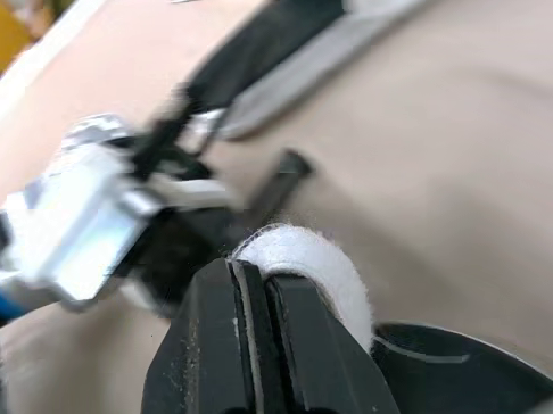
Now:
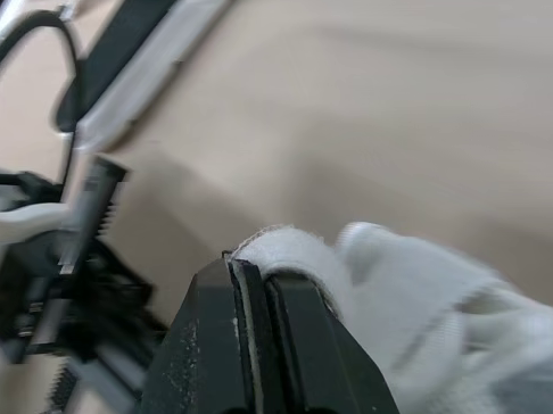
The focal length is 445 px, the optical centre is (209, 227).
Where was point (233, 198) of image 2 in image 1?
[376, 216]
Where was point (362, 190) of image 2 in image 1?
[525, 243]
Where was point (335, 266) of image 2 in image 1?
on the gripper
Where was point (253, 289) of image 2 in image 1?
on the gripper
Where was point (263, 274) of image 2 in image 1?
on the gripper
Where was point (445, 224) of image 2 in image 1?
out of view
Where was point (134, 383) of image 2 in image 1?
hidden
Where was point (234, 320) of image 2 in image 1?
on the gripper
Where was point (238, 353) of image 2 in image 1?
on the gripper
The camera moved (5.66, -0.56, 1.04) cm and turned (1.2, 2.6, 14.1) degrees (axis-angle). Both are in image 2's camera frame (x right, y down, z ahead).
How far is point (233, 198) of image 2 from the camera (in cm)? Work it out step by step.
Match in image 1: (376, 216)
Lens distortion: small
Without the rotation = (376, 216) rotated by (-1.2, -2.6, -14.1) degrees = (347, 188)
Shift in x = 347 - 233 = 114 px
Pixels from centre = 347 - 209 = 138 px
Depth = (focal length * move right - pixels from centre * move ahead) / shift = (445 * 5.66 - 138 * 1.04) / 114 = (2518.7 - 143.52) / 114 = 2375.18 / 114 = 20.8 cm
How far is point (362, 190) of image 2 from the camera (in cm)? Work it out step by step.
Match in image 1: (525, 243)
Lens distortion: too large to triangulate
Estimated depth ~ 16.6 cm
